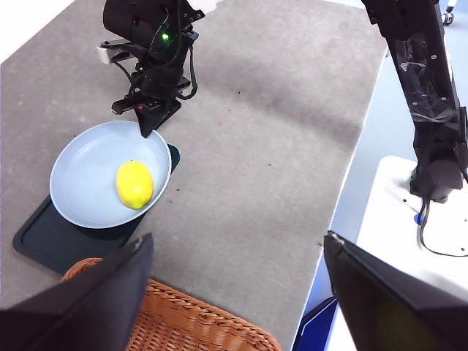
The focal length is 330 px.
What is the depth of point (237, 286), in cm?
48.1
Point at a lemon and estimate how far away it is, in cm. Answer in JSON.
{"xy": [135, 183], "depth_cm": 50.8}
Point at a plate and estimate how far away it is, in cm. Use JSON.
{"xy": [88, 172], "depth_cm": 58.6}
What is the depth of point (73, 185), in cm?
57.0
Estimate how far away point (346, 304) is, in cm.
10.8
